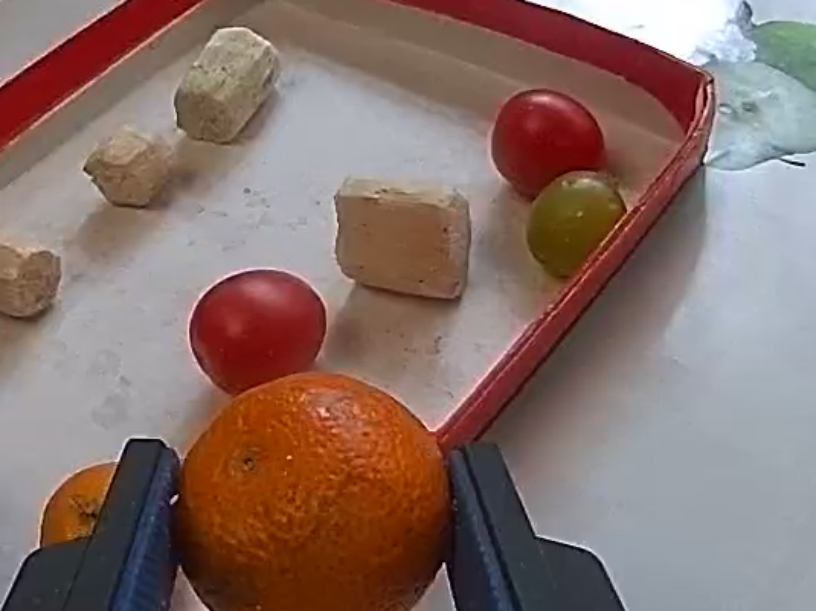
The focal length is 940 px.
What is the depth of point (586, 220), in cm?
23.4
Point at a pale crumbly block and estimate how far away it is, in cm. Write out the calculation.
Position in the image: (403, 238)
Edge pixels: (337, 231), (471, 246)
Apparent size = √((471 − 337)² + (246 − 231)²) = 135 px
Actual size ≈ 3.5 cm
Depth = focal length × actual size ÷ apparent size = 940 × 3.5 ÷ 135 = 24.4 cm
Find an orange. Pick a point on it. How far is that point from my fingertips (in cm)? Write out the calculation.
Where the fingertips would meet: pixel (313, 483), depth ≈ 12.9 cm
Orange: pixel (310, 520), depth ≈ 10.4 cm
Forward = object depth − fingertip depth = 10.4 − 12.9 = -2.5 cm
Right of the fingertips ≈ -0.1 cm
Down from the fingertips ≈ -0.3 cm
Straight-line distance = √(forward² + right² + down²) = √((-2.5)² + (-0.1)² + (-0.3)²) = 2.5 cm
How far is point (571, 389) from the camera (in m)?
0.224
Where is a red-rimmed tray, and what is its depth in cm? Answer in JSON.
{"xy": [395, 60], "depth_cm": 33.0}
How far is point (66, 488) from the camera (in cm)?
19.8
